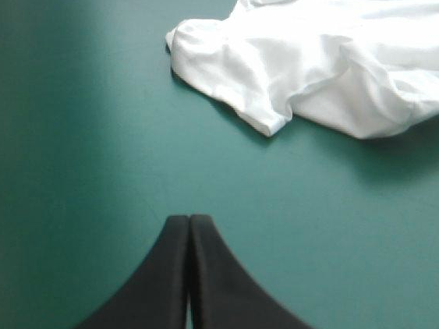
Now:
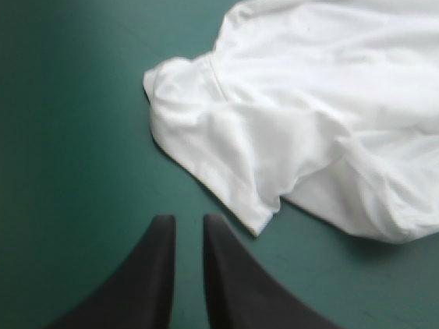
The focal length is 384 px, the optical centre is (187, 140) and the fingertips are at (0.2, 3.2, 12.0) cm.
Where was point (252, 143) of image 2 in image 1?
[264, 67]
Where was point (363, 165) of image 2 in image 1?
[367, 60]
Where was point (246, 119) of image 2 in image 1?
[258, 49]
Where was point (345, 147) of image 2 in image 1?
[349, 48]
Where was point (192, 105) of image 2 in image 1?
[210, 41]
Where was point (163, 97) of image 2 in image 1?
[183, 32]
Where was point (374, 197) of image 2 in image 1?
[379, 88]
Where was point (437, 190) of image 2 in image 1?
[436, 86]
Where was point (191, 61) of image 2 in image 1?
[208, 19]
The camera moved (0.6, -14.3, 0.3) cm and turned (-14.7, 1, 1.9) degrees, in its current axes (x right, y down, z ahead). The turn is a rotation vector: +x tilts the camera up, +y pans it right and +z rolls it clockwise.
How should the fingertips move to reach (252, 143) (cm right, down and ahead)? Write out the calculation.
In image 1: (264, 67)
Lens distortion: small
Without the rotation = (264, 67) rotated by (14.7, -1, -1.9) degrees = (259, -45)
Shift in y = -45 - 143 = -188 px
Pixels from centre = -45 - 140 = -185 px
Depth = (focal length · move down - pixels from centre · move ahead) / shift = (384 · (-14.3) - (-185) · 0.3) / (-188) = (-5491.2 - (-55.5)) / (-188) = -5435.7 / (-188) = 28.9 cm
Right of the camera = (x - centre x) · depth / focal length = (252 - 187) · 28.9 / 384 = 4.9 cm
Down from the camera = (y - centre y) · depth / focal length = (143 - 140) · 28.9 / 384 = 0.2 cm
From the fingertips = (right, down, depth) - fingertips = (4.9, 0.2, 28.9) - (0.2, 3.2, 12.0) = (4.7, -3.0, 16.9) cm
Would closing now pinch that exact spot? no
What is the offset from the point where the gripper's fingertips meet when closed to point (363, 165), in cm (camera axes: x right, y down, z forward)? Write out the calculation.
In image 1: (367, 60)
Lens distortion: small
Without the rotation = (367, 60) rotated by (14.7, -1, -1.9) degrees = (371, -57)
Shift in y = -57 - 165 = -222 px
Pixels from centre = -57 - 140 = -197 px
Depth = (focal length · move down - pixels from centre · move ahead) / shift = (384 · (-14.3) - (-197) · 0.3) / (-222) = (-5491.2 - (-59.1)) / (-222) = -5432.1 / (-222) = 24.5 cm
Right of the camera = (x - centre x) · depth / focal length = (363 - 187) · 24.5 / 384 = 11.2 cm
Down from the camera = (y - centre y) · depth / focal length = (165 - 140) · 24.5 / 384 = 1.6 cm
From the fingertips = (right, down, depth) - fingertips = (11.2, 1.6, 24.5) - (0.2, 3.2, 12.0) = (11.0, -1.6, 12.5) cm
Would closing now pinch that exact spot? no
